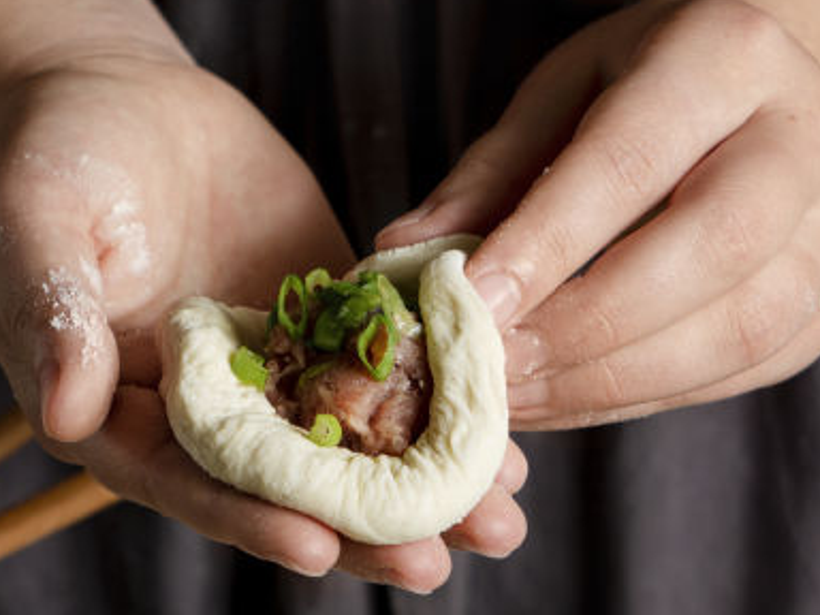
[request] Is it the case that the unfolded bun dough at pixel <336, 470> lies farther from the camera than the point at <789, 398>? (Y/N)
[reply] N.
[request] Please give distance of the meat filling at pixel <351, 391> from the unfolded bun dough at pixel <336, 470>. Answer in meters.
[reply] Roughly 0.025 m.
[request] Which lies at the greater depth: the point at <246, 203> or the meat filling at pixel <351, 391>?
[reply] The point at <246, 203>, I'd say.
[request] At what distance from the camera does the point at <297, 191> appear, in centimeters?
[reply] The camera is 44.1 cm from the point at <297, 191>.
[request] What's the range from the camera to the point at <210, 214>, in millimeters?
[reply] Approximately 434 mm.
